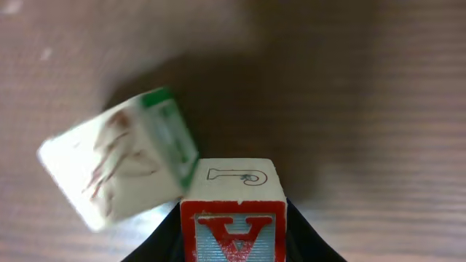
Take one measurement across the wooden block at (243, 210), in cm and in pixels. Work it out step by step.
Actual size ≈ 3.0 cm
Endpoints: (180, 210), (286, 210)
Size in pixels = 286 − 180 = 106 px
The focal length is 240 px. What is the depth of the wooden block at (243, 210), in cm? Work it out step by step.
Depth = focal length × actual size / size in pixels = 240 × 3.0 / 106 = 6.8 cm
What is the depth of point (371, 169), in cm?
9.3
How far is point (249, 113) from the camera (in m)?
0.089
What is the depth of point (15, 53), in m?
0.086
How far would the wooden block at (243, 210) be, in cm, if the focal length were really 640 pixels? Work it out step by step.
Depth = focal length × actual size / size in pixels = 640 × 3.0 / 106 = 18.1 cm
